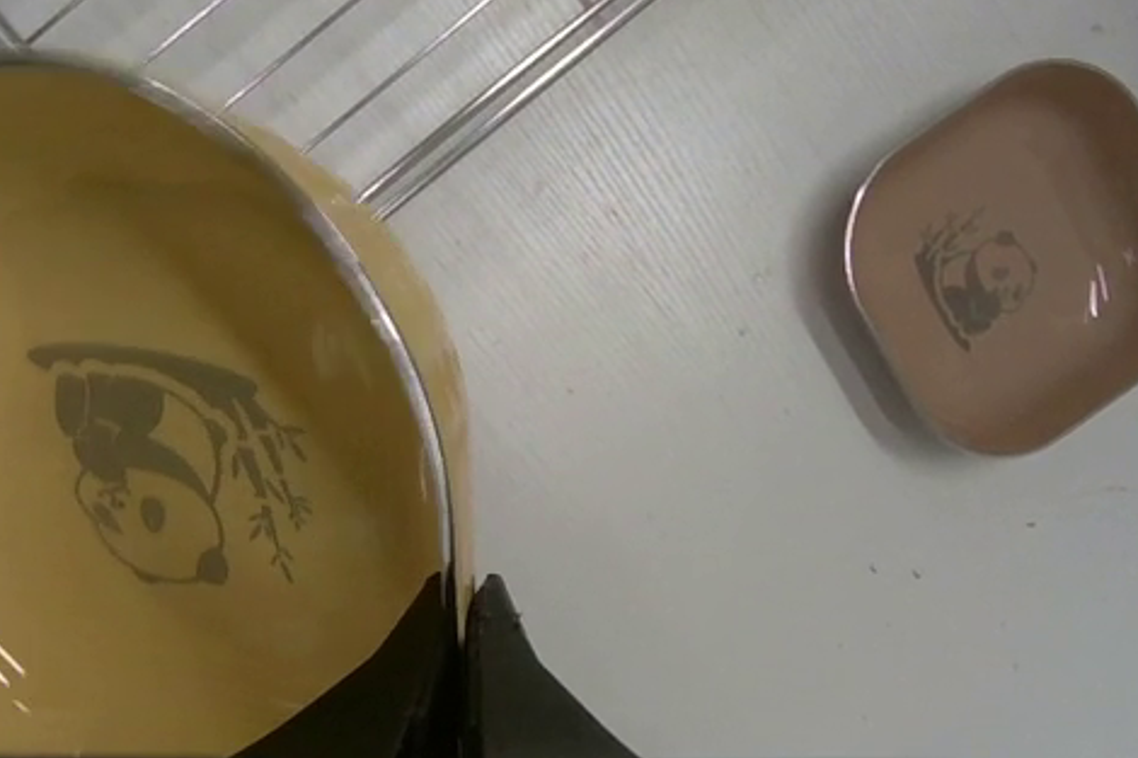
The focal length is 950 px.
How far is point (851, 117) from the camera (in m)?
0.40
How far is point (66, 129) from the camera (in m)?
0.16
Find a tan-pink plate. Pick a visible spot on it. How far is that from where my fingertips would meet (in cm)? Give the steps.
Where the fingertips would meet: at (466, 595), depth ≈ 14.9 cm
Tan-pink plate: at (1025, 243), depth ≈ 41.8 cm
Forward = object depth - fingertip depth = 41.8 - 14.9 = 26.9 cm
Right of the fingertips ≈ 23.7 cm
Down from the fingertips ≈ -12.6 cm
Straight-line distance = √(forward² + right² + down²) = √(26.9² + 23.7² + (-12.6)²) = 38.0 cm
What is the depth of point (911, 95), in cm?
40.4
